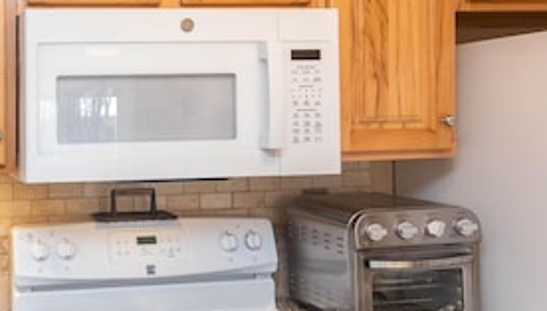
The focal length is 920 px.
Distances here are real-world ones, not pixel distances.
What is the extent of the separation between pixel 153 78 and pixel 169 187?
0.50 meters

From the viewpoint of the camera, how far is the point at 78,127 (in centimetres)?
201

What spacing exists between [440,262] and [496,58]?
494 millimetres

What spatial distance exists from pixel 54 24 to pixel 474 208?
3.52ft

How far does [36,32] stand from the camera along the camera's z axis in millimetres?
1971

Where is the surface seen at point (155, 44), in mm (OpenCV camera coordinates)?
(-253, -238, 2024)

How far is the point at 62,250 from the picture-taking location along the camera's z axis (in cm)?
222

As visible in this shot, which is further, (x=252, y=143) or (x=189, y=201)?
(x=189, y=201)

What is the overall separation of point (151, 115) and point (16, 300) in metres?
0.58

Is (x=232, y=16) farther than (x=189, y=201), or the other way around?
(x=189, y=201)

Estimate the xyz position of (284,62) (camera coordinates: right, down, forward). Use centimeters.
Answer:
(3, -21, 207)

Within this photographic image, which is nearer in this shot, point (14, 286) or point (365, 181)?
point (14, 286)

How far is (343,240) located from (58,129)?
684 millimetres

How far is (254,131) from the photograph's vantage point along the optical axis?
2079 mm

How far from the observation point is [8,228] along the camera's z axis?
7.81 ft

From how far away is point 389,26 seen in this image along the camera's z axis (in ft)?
7.14

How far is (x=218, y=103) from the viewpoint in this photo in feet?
6.82

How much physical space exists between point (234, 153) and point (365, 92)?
1.15 ft

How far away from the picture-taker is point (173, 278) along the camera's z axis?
2316mm

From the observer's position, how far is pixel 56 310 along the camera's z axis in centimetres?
225

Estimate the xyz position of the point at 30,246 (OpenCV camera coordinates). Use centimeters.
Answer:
(-57, 22, 221)
